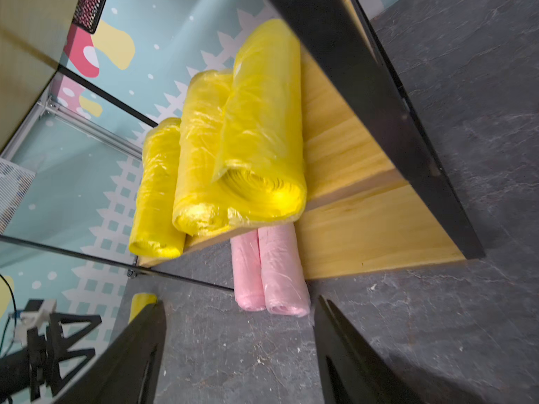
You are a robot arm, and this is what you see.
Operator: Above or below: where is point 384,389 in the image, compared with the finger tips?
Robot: below
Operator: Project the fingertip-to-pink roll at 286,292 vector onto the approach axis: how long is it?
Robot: 12.1 cm
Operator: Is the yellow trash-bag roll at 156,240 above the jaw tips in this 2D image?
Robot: yes
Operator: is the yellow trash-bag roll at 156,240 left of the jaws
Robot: yes
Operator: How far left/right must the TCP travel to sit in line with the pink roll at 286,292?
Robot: right 5.4 cm
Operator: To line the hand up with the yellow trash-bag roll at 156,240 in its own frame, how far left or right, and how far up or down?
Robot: left 6.9 cm, down 3.8 cm
